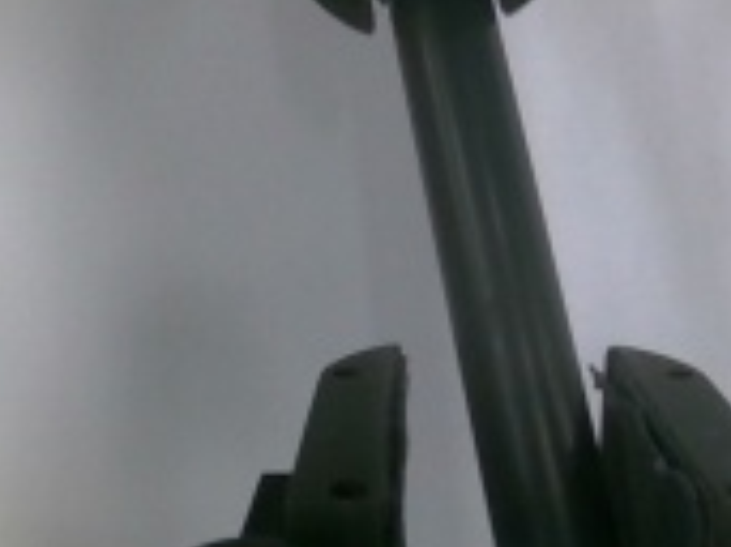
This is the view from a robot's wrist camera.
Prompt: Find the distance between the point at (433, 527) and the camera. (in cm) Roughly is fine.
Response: 15 cm

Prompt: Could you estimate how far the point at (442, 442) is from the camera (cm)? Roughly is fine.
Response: 15 cm

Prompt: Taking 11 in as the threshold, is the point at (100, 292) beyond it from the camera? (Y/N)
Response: N

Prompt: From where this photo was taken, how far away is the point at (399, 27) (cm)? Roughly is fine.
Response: 11 cm

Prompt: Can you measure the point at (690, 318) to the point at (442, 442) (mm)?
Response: 45 mm

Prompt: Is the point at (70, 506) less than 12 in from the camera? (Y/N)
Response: Y

